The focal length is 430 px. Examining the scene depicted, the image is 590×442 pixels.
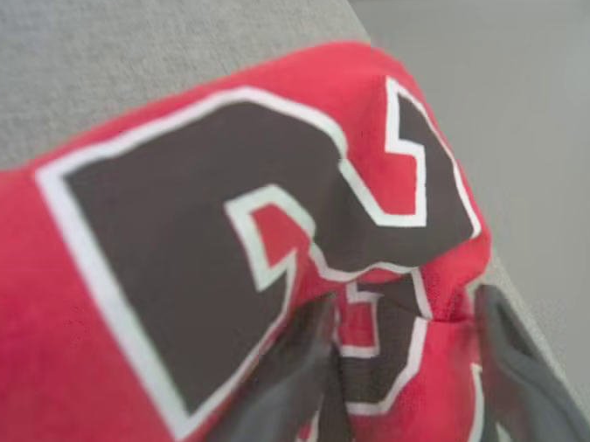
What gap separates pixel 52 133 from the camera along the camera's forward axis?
0.573 ft

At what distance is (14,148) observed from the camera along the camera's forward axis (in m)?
0.170

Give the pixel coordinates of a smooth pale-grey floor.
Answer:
[582,196]

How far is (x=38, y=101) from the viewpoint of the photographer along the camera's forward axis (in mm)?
181

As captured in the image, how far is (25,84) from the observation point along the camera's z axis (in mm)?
184

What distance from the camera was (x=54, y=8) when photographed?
0.207 metres
